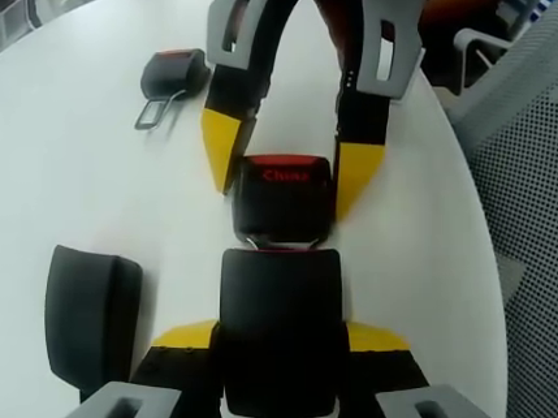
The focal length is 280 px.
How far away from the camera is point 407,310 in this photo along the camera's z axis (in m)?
0.13

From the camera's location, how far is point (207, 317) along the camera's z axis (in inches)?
5.05

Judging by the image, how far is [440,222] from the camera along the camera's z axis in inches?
5.88

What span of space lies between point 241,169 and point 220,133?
2.1 centimetres

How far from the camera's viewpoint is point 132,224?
151 millimetres

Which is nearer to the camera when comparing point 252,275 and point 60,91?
point 252,275

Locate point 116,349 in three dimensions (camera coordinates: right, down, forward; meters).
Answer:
(-0.078, 0.069, 0.105)

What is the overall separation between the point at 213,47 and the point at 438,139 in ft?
0.55

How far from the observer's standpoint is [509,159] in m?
0.15

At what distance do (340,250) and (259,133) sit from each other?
93 millimetres

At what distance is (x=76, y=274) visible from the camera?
0.11m

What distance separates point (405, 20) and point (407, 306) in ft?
0.45

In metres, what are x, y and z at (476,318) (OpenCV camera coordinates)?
(0.114, 0.065, 0.121)

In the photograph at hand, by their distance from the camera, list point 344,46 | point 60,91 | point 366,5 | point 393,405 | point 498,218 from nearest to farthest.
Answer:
point 393,405, point 366,5, point 344,46, point 498,218, point 60,91

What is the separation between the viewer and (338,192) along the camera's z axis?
0.13 metres

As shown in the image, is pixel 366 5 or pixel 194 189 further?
pixel 194 189

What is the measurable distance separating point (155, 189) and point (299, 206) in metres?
0.09

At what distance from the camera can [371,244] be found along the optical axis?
14.5 centimetres

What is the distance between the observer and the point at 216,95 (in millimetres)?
121

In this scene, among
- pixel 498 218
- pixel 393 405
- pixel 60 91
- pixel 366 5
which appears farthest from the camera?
pixel 60 91

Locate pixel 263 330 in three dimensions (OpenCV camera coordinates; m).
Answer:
(-0.006, 0.046, 0.099)

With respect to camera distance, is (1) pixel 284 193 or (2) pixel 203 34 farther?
(2) pixel 203 34

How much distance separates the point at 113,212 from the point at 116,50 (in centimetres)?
23.4
